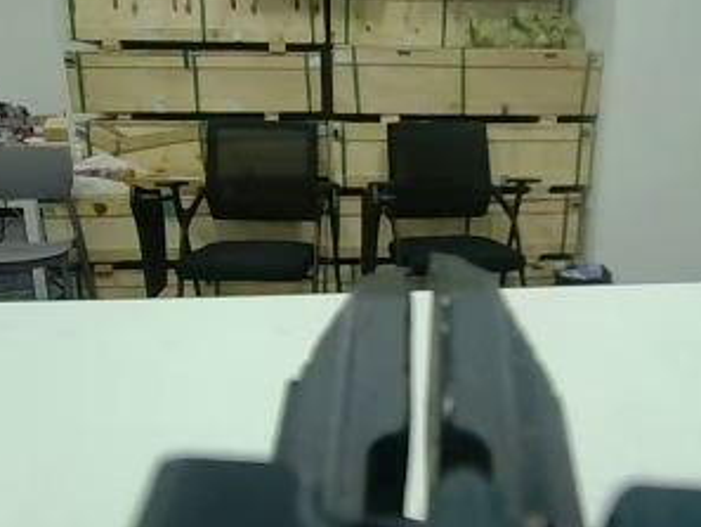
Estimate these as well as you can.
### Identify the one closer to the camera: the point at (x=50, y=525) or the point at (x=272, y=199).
point at (x=50, y=525)

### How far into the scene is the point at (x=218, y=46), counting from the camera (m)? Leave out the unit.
2.74

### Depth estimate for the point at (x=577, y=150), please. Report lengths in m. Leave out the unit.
2.73

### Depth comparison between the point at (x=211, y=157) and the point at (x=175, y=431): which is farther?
point at (x=211, y=157)

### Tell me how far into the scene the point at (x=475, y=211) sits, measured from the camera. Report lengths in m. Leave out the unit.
2.63

